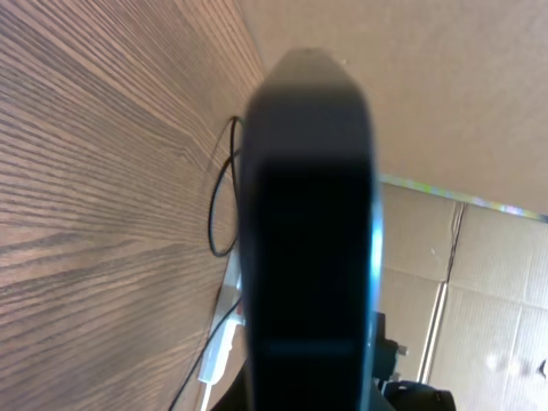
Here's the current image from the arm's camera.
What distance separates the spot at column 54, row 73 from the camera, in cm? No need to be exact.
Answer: Approximately 20 cm.
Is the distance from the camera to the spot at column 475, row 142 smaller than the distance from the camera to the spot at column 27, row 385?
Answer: No.
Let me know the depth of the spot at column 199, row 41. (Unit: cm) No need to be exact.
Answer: Approximately 33 cm.
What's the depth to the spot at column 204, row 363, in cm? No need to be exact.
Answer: Approximately 57 cm.
